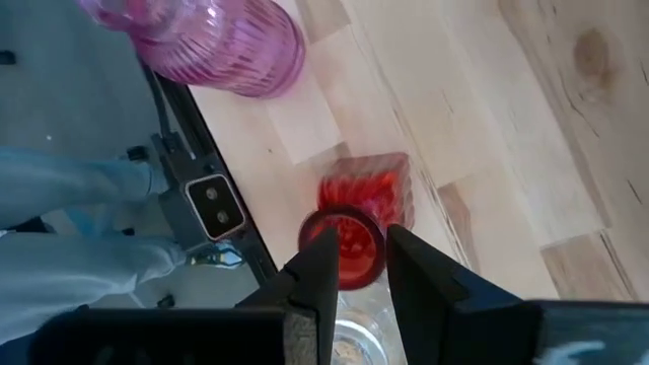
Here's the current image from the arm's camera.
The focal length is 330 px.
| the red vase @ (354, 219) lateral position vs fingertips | left by 0.001m |
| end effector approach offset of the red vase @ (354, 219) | 0.023m |
